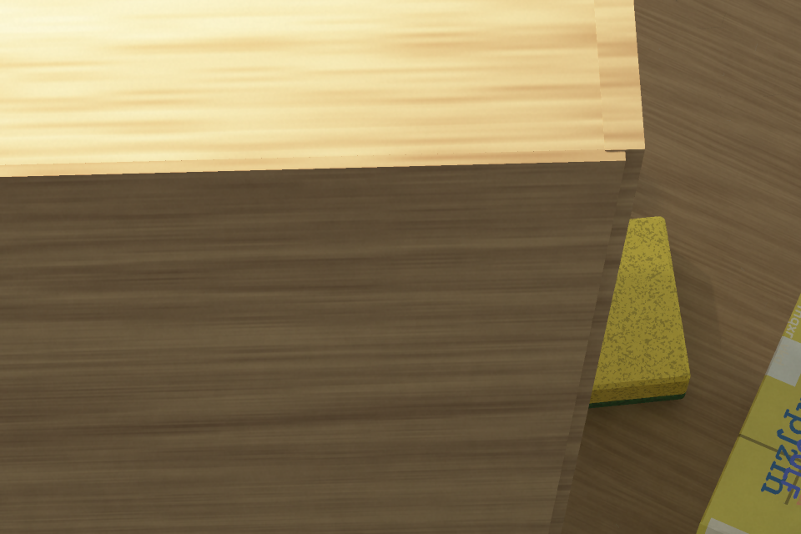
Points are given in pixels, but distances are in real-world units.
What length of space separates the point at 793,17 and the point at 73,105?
0.74 metres

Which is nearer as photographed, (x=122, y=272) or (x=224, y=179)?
(x=224, y=179)

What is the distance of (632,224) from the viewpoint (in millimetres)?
1566

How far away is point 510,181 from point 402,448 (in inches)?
9.44

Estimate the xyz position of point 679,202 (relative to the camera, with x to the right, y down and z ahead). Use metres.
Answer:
(0.141, -0.033, 1.601)

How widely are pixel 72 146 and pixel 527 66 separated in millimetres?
144

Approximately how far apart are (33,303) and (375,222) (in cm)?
12.8

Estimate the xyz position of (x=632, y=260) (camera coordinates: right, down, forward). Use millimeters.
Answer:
(114, -3, 1558)

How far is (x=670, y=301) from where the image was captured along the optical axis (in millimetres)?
1550

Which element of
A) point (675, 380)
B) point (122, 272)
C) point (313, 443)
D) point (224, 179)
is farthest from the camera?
point (675, 380)

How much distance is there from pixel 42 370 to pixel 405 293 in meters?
0.14

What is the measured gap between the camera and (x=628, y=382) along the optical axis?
1.53 metres

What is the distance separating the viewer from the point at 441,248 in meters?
1.03

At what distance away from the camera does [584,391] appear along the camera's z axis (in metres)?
1.17

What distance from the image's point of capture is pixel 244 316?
107.8cm

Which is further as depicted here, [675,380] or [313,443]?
[675,380]

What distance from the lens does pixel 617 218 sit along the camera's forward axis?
40.32 inches

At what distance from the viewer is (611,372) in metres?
1.53

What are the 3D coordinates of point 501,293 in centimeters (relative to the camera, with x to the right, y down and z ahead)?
(3.4, 0.9, 106.8)

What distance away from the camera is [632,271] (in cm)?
155.5

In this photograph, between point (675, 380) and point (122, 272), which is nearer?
point (122, 272)

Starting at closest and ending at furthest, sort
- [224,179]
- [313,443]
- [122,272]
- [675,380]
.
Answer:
[224,179], [122,272], [313,443], [675,380]

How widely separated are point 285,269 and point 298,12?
9.5 centimetres
